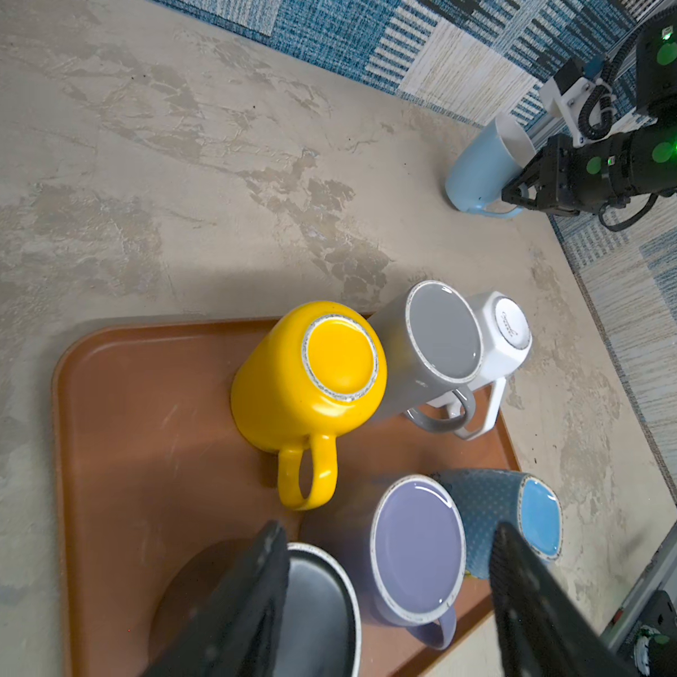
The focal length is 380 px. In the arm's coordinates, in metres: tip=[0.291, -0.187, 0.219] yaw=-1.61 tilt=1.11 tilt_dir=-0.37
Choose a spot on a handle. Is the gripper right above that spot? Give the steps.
Handle: pixel (322, 443)
Going straight down, the gripper lands at: (209, 563)
Offset right in the image ≈ 0.032 m
Offset up in the image ≈ 0.056 m
Image right, in the arm's axes = (cos(yaw), sin(yaw)) = (cos(-1.61), sin(-1.61)) = (-0.039, -0.999)
Image up, in the arm's axes = (-sin(yaw), cos(yaw)) = (0.999, -0.039)
Move = offset right × image right + offset up × image up = 0.032 × (-0.039, -0.999) + 0.056 × (0.999, -0.039) = (0.055, -0.034) m
Goal = tip + move = (0.291, -0.187) + (0.055, -0.034) = (0.346, -0.221) m
Length of the move = √(0.055² + (-0.034)²) = 0.065 m
Lined up (within 0.02 m)? 0.065 ≥ 0.02, so no
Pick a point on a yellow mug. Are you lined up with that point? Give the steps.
Yellow mug: pixel (307, 391)
Going straight down, the gripper lands at: (209, 563)
Offset right in the image ≈ 0.013 m
Offset up in the image ≈ 0.077 m
Image right, in the arm's axes = (cos(yaw), sin(yaw)) = (cos(-1.61), sin(-1.61)) = (-0.039, -0.999)
Image up, in the arm's axes = (-sin(yaw), cos(yaw)) = (0.999, -0.039)
Move = offset right × image right + offset up × image up = 0.013 × (-0.039, -0.999) + 0.077 × (0.999, -0.039) = (0.076, -0.016) m
Goal = tip + move = (0.291, -0.187) + (0.076, -0.016) = (0.367, -0.203) m
Length of the move = √(0.076² + (-0.016)²) = 0.078 m
Lined up (within 0.02 m)? 0.078 ≥ 0.02, so no
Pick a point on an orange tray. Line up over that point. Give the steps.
Orange tray: pixel (164, 483)
Going straight down, the gripper lands at: (209, 563)
Offset right in the image ≈ -0.037 m
Offset up in the image ≈ 0.041 m
Image right, in the arm's axes = (cos(yaw), sin(yaw)) = (cos(-1.61), sin(-1.61)) = (-0.039, -0.999)
Image up, in the arm's axes = (-sin(yaw), cos(yaw)) = (0.999, -0.039)
Move = offset right × image right + offset up × image up = -0.037 × (-0.039, -0.999) + 0.041 × (0.999, -0.039) = (0.042, 0.035) m
Goal = tip + move = (0.291, -0.187) + (0.042, 0.035) = (0.333, -0.152) m
Length of the move = √(0.042² + 0.035²) = 0.055 m
Lined up to begin with (within 0.02 m)? 0.055 ≥ 0.02, so no
